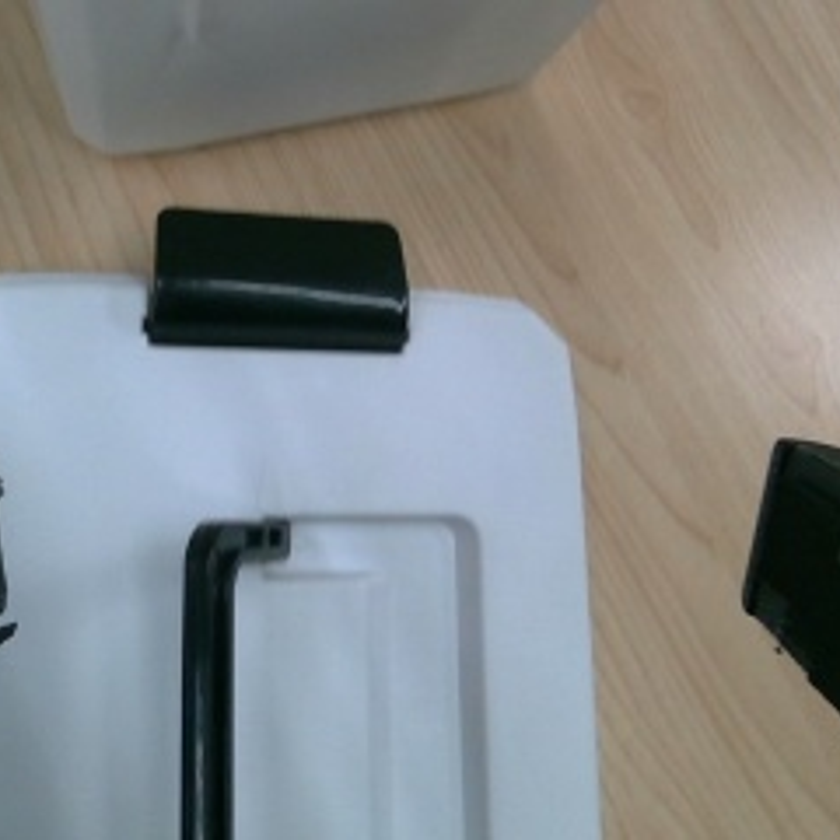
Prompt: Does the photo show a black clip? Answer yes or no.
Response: yes

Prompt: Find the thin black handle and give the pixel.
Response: (211, 684)

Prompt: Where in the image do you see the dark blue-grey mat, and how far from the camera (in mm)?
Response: can't see any dark blue-grey mat

